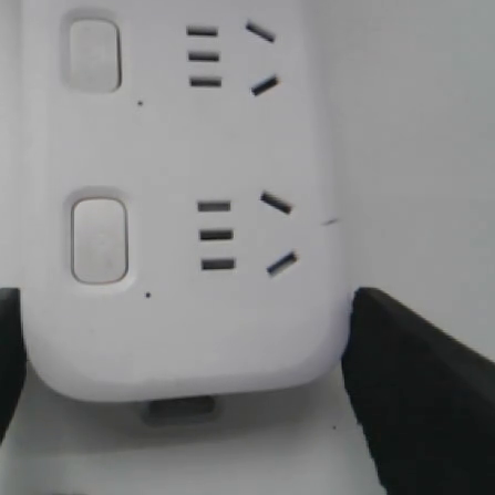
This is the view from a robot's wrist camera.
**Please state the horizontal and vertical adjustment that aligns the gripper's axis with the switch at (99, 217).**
19 mm left, 29 mm up

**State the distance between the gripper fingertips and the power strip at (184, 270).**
about 20 mm

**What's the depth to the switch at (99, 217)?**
about 114 mm

